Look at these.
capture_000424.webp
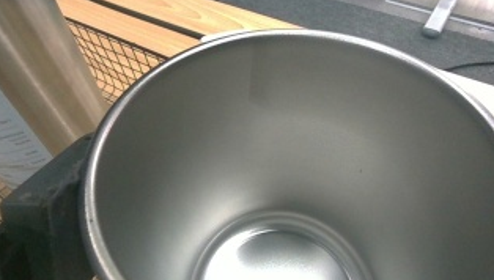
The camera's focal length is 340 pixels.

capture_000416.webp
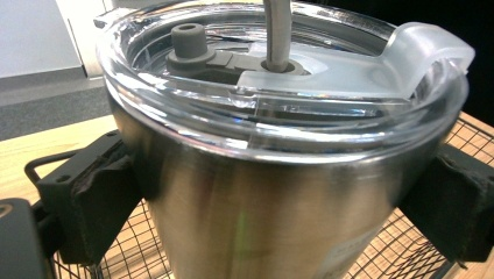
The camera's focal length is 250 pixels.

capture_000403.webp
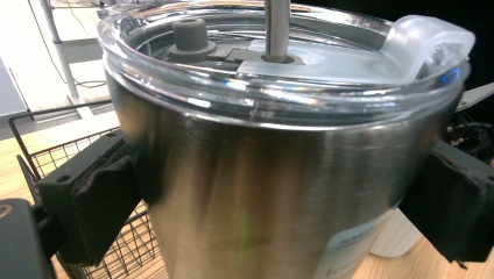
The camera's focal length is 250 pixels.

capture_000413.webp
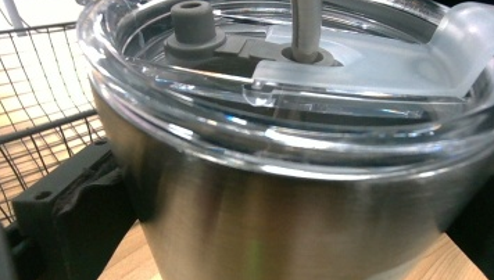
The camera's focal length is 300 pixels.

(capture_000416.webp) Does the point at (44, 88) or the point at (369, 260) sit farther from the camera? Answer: the point at (44, 88)
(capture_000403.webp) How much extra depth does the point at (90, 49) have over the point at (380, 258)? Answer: 137.9 cm
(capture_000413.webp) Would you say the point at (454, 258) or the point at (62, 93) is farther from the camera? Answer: the point at (62, 93)
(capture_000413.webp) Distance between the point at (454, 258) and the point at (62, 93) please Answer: 39.5 cm
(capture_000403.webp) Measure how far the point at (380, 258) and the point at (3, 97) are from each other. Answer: 185.2 cm
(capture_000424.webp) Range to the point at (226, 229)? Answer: 12.0 cm
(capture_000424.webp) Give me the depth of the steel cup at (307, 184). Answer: 11.6 cm
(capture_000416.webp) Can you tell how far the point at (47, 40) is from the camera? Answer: 127.9 cm
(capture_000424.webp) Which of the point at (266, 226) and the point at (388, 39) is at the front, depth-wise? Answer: the point at (266, 226)
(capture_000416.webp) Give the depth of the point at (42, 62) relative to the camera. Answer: 133.0 cm
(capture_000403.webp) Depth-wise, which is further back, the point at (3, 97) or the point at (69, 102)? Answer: the point at (69, 102)
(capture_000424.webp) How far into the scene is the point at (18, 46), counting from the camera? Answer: 16.6 cm
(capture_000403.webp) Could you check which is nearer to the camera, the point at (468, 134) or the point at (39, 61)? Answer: the point at (468, 134)
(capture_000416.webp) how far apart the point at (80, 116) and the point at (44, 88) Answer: 34.6 cm
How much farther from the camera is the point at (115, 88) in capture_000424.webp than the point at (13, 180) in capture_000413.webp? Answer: 10.5 cm
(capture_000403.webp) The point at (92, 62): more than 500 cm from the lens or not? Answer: no
